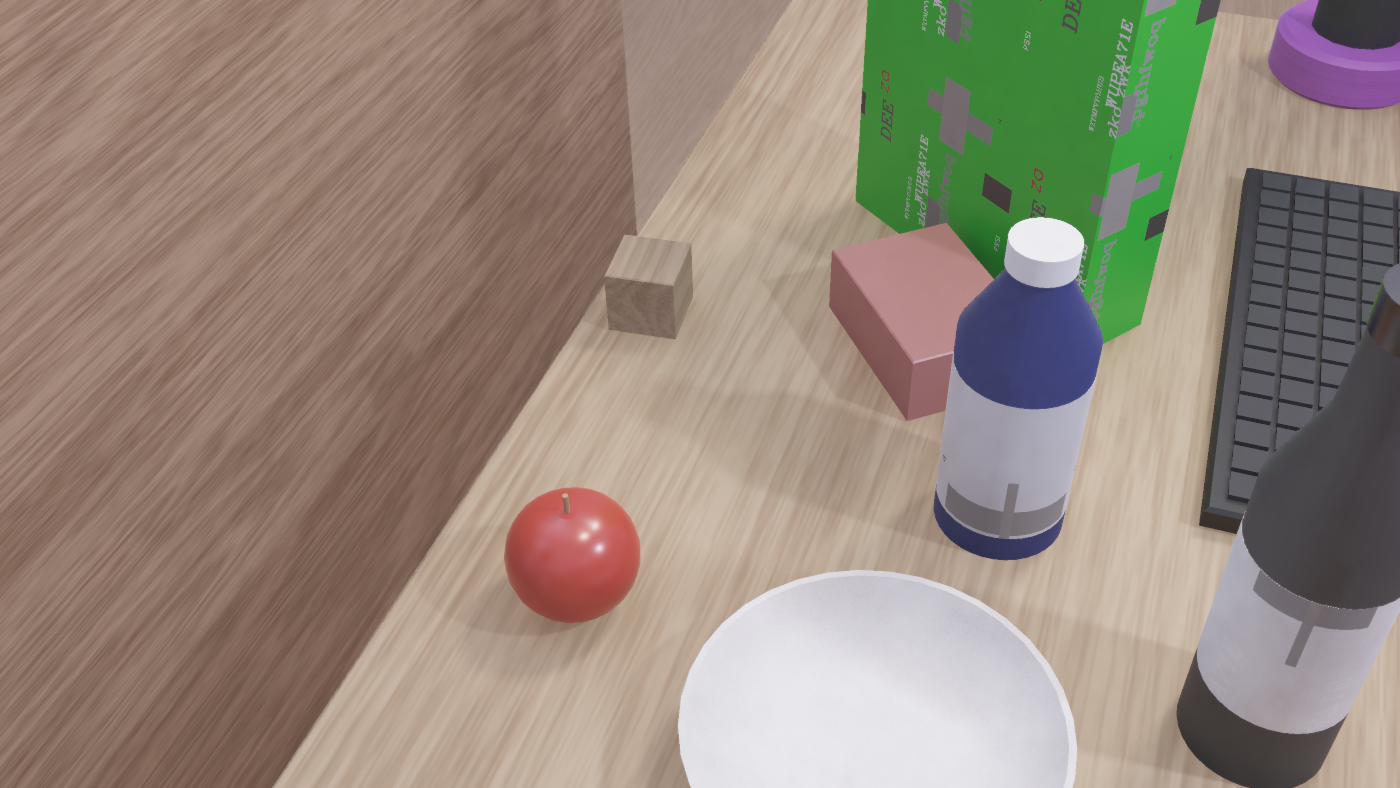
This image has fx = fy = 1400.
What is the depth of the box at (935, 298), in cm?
74.7
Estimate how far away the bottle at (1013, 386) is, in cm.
58.2
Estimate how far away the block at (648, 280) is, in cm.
77.3
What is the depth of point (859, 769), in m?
0.566
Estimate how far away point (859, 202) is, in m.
0.861
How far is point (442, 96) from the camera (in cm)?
95.3
